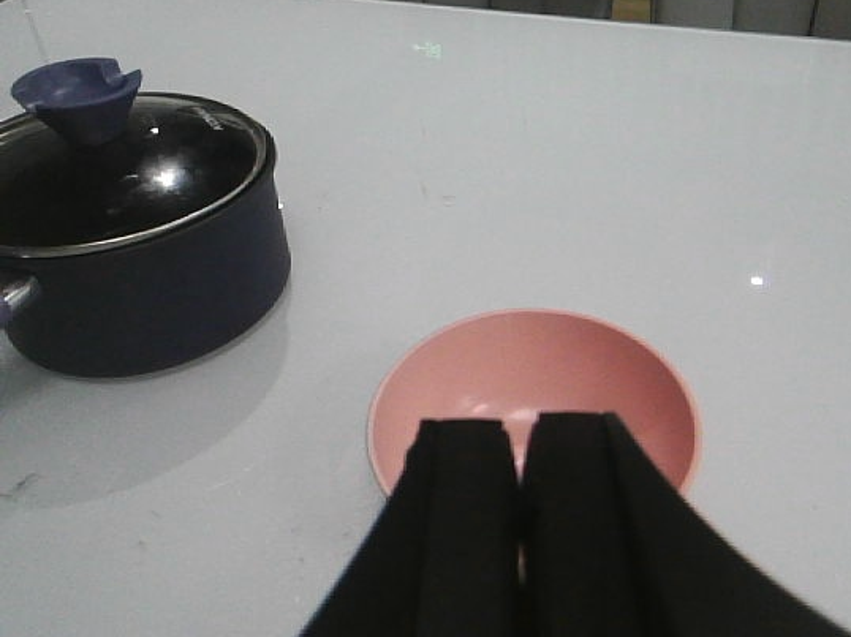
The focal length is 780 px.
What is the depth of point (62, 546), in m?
0.338
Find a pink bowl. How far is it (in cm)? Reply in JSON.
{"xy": [511, 365], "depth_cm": 37.6}
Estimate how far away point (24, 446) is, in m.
0.383
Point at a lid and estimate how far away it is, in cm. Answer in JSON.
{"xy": [187, 152], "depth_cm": 42.7}
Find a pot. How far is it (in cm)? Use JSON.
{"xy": [146, 247], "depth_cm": 37.0}
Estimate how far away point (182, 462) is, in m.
0.373
